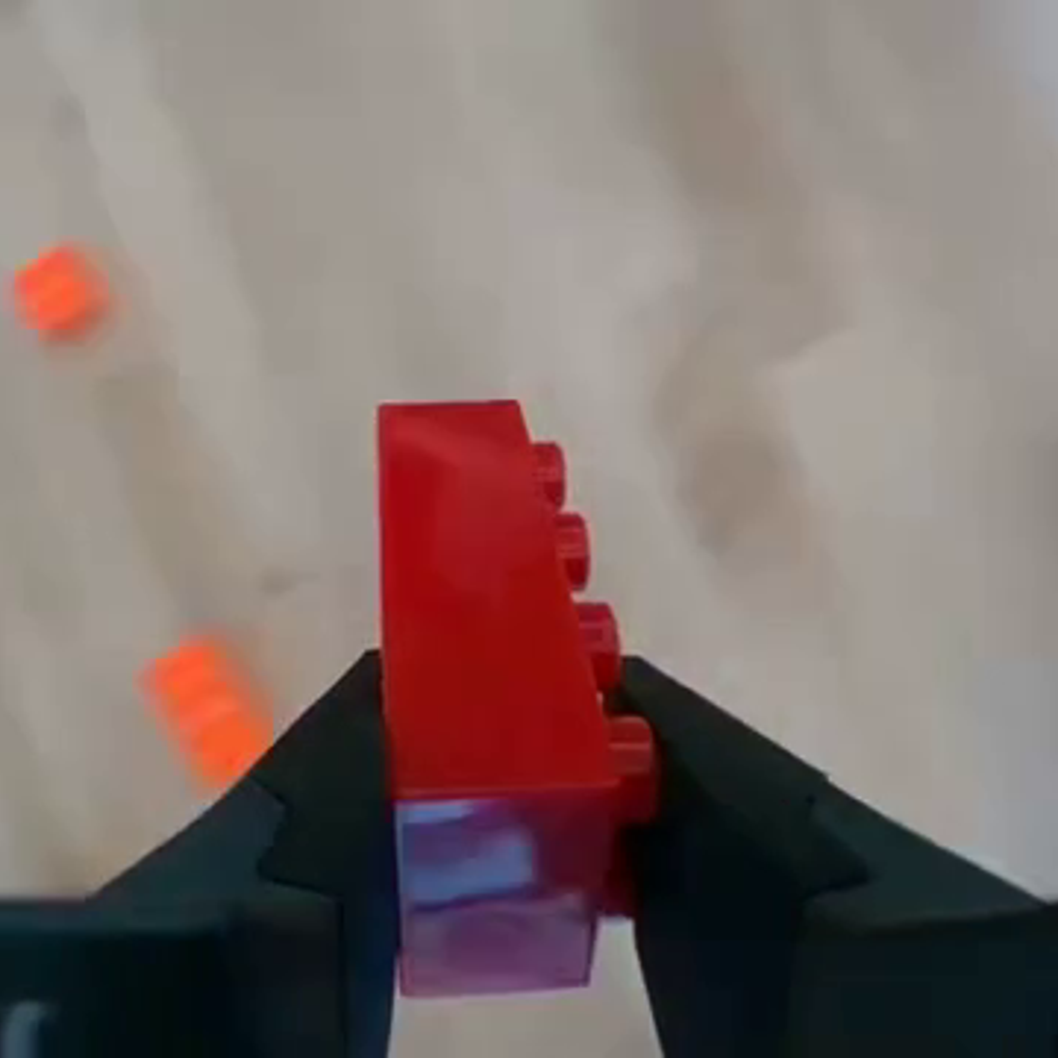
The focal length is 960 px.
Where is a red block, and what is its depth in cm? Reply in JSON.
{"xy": [504, 762], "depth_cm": 7.9}
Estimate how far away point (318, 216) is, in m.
0.434
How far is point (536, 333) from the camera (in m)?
0.414
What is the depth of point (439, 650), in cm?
9.0
